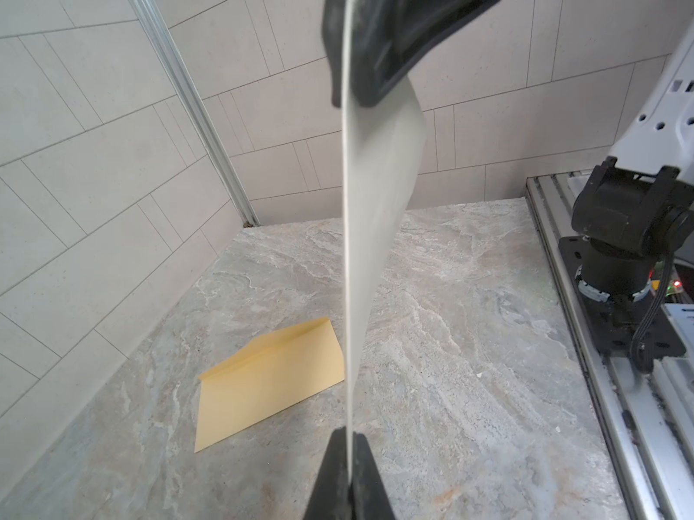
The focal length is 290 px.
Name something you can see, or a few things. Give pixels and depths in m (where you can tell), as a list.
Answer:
- letter (369, 216)
- yellow-tan envelope (269, 382): 0.411 m

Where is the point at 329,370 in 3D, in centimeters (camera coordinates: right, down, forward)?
(-2.5, 14.5, 39.8)

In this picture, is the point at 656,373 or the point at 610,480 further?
the point at 656,373

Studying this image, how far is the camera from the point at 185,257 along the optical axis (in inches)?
27.49

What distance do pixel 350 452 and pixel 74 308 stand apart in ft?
2.097

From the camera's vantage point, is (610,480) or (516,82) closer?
(610,480)

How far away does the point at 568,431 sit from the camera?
27.7 centimetres

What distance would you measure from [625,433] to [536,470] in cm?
8.9

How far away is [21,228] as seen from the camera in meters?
0.445

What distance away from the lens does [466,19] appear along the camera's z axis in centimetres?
9.5

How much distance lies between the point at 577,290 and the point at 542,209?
208mm

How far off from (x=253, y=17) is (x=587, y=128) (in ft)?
2.191

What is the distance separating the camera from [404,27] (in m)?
0.072

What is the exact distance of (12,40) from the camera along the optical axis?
45.2 cm

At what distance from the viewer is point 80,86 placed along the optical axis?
526 millimetres

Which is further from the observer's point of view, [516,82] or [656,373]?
[516,82]

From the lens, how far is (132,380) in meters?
0.489

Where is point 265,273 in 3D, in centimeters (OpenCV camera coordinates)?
(-17.9, 2.9, 63.2)
